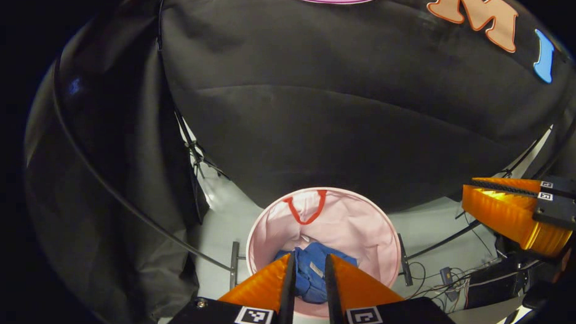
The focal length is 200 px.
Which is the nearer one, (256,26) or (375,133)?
(256,26)

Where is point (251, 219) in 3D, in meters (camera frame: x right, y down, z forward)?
(-0.167, 0.285, 0.826)

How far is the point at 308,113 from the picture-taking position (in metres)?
0.459

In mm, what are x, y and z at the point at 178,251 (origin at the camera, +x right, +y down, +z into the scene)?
(-448, 390, 620)

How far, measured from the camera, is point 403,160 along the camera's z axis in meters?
0.526

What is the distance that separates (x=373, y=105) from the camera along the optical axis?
1.357 feet

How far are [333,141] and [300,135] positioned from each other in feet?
0.300

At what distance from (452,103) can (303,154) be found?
0.456 metres

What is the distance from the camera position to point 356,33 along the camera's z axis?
0.288 meters

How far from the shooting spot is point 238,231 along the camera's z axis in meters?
0.793

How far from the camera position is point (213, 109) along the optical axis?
478 millimetres

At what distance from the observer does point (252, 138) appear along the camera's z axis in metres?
0.543

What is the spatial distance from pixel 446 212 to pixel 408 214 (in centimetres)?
26.8

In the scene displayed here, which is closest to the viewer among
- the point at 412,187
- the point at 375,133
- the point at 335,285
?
the point at 335,285

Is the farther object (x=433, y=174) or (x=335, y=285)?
(x=433, y=174)

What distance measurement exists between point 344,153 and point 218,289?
763 millimetres

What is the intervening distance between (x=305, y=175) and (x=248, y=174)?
195 millimetres

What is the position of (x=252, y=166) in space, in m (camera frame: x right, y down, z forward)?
(-0.115, 0.014, 0.628)

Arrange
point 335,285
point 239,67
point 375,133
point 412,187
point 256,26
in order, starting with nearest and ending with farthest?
point 335,285, point 256,26, point 239,67, point 375,133, point 412,187

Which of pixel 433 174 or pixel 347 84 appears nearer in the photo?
pixel 347 84

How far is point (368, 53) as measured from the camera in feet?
1.042

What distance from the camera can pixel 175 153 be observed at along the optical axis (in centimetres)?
56.9

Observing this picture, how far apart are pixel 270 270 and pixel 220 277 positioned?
0.736m
